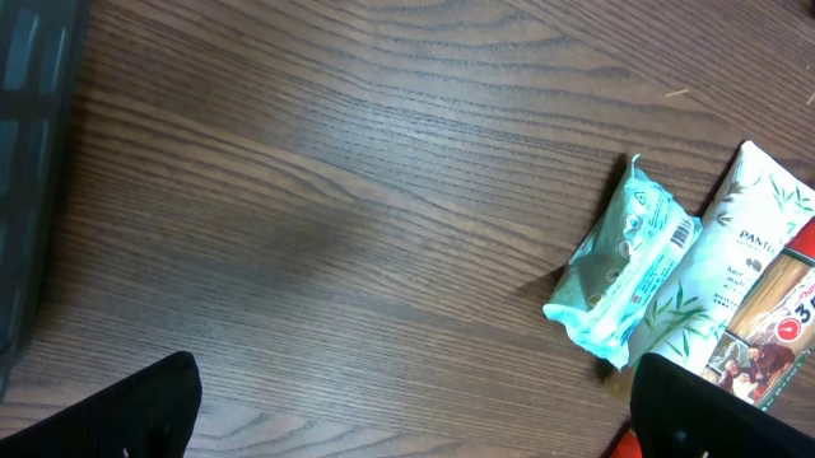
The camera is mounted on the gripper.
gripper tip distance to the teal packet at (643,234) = 22.7 centimeters
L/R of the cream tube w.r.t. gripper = right
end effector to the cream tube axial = 19.3 centimeters
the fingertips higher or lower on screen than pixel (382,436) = higher
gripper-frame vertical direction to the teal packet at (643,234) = down
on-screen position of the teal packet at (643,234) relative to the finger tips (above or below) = above
